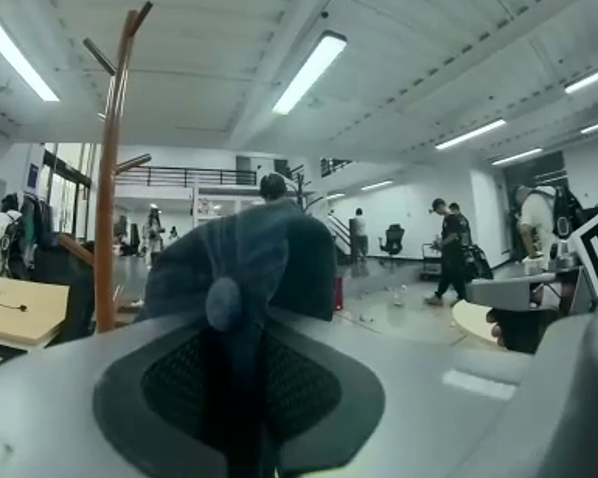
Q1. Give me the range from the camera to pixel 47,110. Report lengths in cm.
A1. The depth is 164.3 centimetres.

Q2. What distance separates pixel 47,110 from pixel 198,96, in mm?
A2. I get 2231 millimetres.

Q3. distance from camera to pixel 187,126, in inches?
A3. It's roughly 116.3 inches from the lens.

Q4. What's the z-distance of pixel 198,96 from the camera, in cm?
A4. It's about 228.2 centimetres away.

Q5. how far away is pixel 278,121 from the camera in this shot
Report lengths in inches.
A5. 126.5 inches, roughly.

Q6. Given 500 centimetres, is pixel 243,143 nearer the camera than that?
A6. yes

